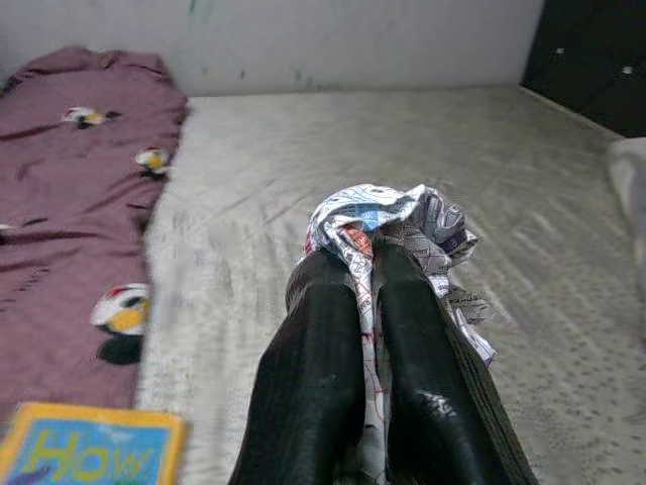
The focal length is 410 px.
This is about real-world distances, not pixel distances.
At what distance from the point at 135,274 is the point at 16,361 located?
182 mm

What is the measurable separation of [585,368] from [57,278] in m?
0.752

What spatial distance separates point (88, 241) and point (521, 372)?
2.218 feet

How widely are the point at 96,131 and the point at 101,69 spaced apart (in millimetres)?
310

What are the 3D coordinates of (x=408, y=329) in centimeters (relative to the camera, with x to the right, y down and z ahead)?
(1.3, 1.4, 6.4)

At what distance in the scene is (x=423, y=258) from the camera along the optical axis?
0.350ft

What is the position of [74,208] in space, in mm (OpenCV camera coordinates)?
(-457, -58, 755)

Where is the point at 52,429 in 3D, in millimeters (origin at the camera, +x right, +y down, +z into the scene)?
(-273, 192, 417)

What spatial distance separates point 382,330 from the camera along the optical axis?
0.068m

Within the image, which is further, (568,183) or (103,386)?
(568,183)

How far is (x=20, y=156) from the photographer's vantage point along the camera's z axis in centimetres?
90.9

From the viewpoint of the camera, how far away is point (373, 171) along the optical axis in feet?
3.145

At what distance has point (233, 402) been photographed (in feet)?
1.600

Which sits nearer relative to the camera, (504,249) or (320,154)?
(504,249)

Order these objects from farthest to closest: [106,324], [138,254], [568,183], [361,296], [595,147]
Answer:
[595,147] > [568,183] > [138,254] > [106,324] > [361,296]

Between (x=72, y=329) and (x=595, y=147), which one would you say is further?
(x=595, y=147)

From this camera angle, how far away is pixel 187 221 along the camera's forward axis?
2.564ft

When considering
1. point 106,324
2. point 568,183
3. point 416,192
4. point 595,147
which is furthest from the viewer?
point 595,147

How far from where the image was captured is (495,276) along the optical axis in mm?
677

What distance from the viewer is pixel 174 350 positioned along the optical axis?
54.7 centimetres

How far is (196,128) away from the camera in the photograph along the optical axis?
3.726ft

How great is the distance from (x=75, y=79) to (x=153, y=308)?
0.885 m

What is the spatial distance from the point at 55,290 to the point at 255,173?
0.475 m
